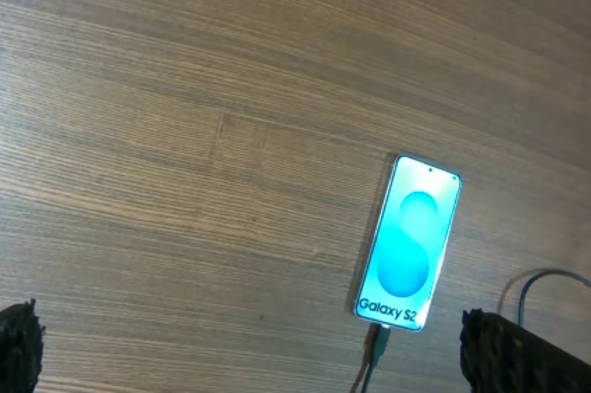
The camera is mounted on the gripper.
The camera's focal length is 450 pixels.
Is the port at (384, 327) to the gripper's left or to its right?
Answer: right
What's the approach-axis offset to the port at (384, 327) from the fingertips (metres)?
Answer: 0.223
